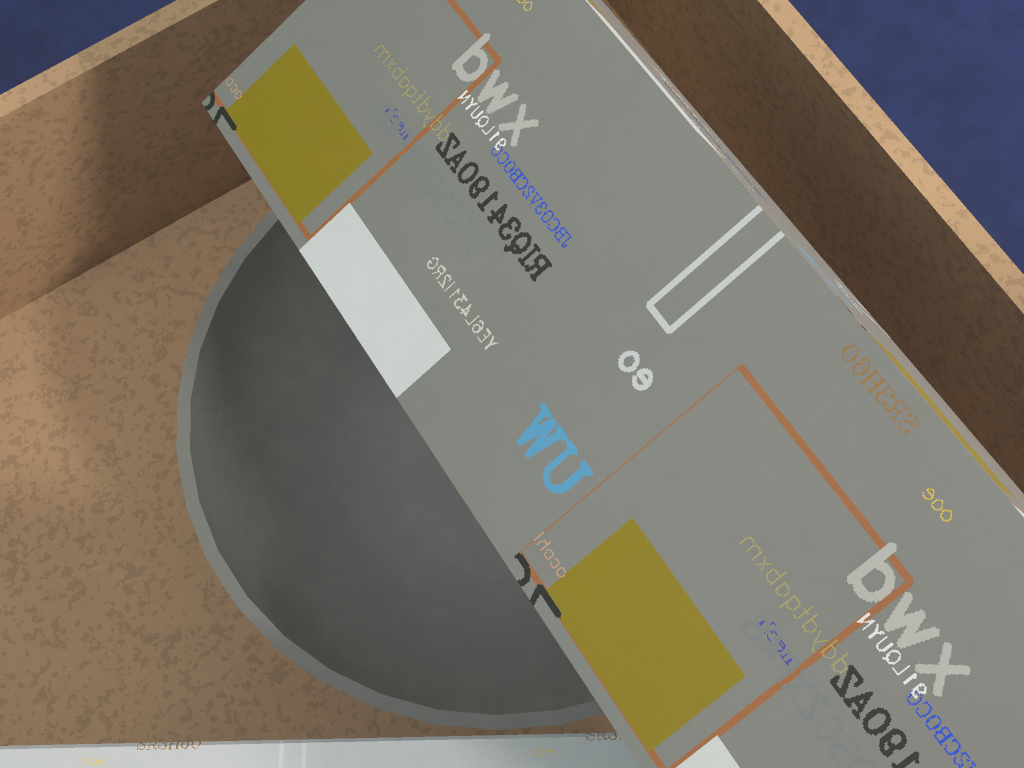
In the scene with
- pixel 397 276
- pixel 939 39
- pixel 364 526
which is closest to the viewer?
pixel 397 276

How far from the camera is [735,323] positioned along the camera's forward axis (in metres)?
0.257

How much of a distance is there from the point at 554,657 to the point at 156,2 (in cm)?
22.7

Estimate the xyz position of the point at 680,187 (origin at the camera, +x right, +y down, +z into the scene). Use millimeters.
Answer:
(27, -32, 266)

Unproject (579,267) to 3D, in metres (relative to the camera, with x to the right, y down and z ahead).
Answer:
(0.011, -0.019, 0.271)

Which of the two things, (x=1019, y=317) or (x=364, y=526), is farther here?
(x=364, y=526)

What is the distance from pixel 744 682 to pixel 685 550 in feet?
0.073

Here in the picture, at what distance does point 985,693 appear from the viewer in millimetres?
229

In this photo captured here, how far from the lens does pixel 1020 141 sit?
1.408 ft

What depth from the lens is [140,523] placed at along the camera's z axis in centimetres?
40.2

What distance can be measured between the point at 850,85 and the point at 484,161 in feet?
0.351

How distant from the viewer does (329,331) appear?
1.307 feet

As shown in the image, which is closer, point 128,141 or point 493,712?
point 493,712

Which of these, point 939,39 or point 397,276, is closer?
point 397,276

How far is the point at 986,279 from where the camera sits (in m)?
0.335

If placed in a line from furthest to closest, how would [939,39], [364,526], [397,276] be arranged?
[939,39] → [364,526] → [397,276]

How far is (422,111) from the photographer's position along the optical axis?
0.292 meters

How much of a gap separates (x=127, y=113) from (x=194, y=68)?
1.9cm

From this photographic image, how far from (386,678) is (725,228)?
13.8 centimetres

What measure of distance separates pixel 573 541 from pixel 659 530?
15 mm

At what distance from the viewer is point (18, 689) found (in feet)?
1.271

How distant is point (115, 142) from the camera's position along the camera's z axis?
394 millimetres

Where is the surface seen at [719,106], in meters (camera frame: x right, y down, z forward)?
(0.053, -0.071, 0.418)
